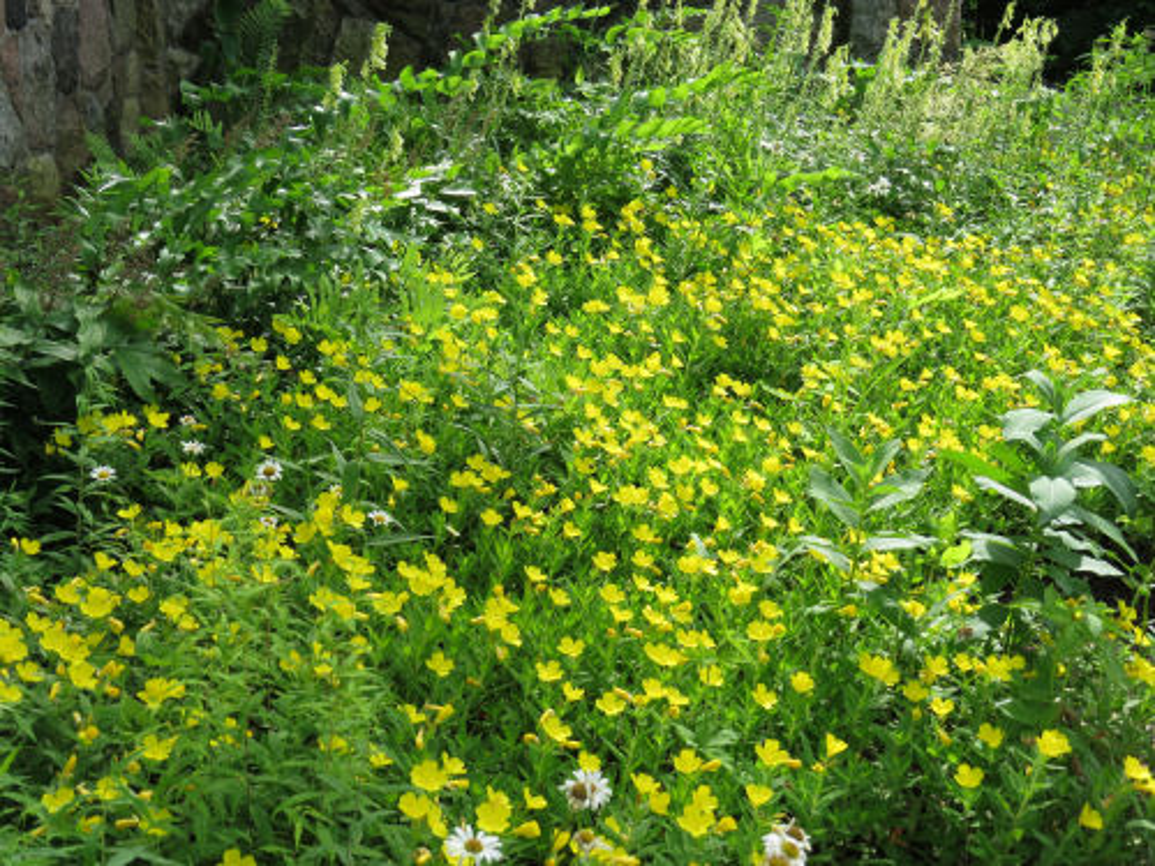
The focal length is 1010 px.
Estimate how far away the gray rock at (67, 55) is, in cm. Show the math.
Edge pixels: (64, 3), (66, 95)
Physical span: about 33.4 cm
Span in pixels = sqrt((66 - 64)^2 + (95 - 3)^2) = 92 px
Distance = focal length * physical span / span in pixels = 1010 * 33.4 / 92 = 366.7 cm
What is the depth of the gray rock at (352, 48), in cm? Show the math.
Edge pixels: (370, 19), (353, 72)
Physical span: about 30.2 cm
Span in pixels = sqrt((370 - 353)^2 + (72 - 19)^2) = 56 px
Distance = focal length * physical span / span in pixels = 1010 * 30.2 / 56 = 544.7 cm
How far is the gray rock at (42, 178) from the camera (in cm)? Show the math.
Edge pixels: (45, 152), (45, 199)
Physical span: about 16.5 cm
Span in pixels = 199 - 152 = 47 px
Distance = focal length * physical span / span in pixels = 1010 * 16.5 / 47 = 354.6 cm
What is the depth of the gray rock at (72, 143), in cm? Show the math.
Edge pixels: (70, 96), (70, 180)
Physical span: about 31.3 cm
Span in pixels = 180 - 96 = 84 px
Distance = focal length * physical span / span in pixels = 1010 * 31.3 / 84 = 376.3 cm
